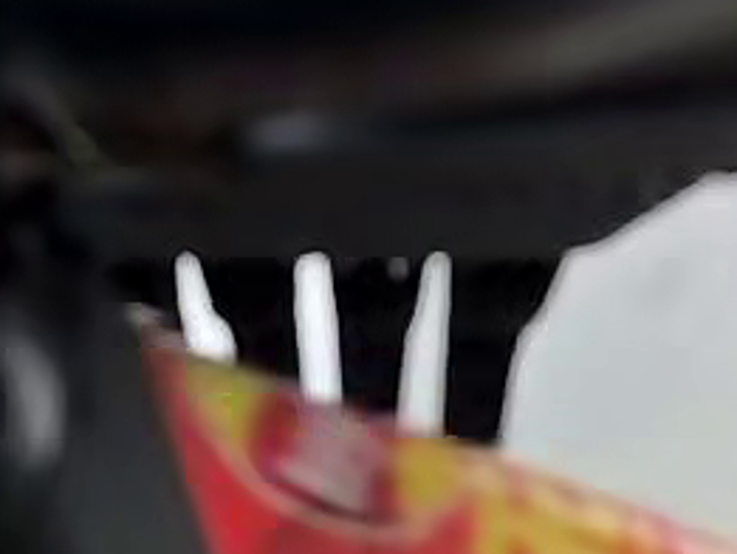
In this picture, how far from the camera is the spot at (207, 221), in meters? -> 0.066 m
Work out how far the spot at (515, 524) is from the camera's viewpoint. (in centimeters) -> 9.5 cm
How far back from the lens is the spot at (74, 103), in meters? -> 0.055 m
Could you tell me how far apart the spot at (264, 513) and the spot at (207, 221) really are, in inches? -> 1.4 in
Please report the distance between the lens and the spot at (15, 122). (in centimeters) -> 5.7 cm
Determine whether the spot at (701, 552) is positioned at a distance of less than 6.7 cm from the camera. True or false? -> False
